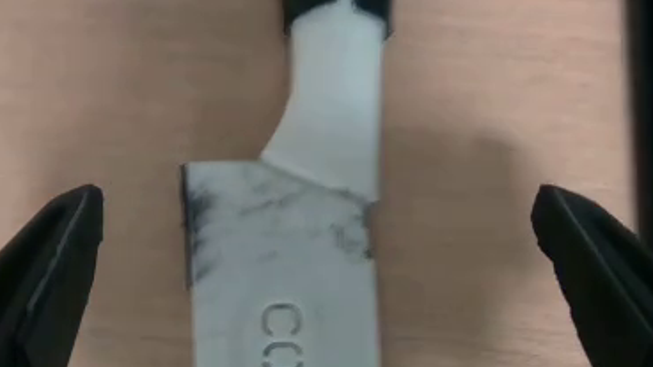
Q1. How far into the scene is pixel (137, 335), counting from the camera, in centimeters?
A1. Approx. 12.8 centimeters

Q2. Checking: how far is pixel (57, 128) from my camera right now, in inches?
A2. Approx. 5.4 inches

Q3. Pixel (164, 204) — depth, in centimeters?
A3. Approx. 13.5 centimeters

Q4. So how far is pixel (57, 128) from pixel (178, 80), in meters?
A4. Approx. 0.032 meters

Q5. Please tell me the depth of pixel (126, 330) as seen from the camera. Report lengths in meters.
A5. Approx. 0.128 meters

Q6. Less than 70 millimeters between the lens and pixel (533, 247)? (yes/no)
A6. No

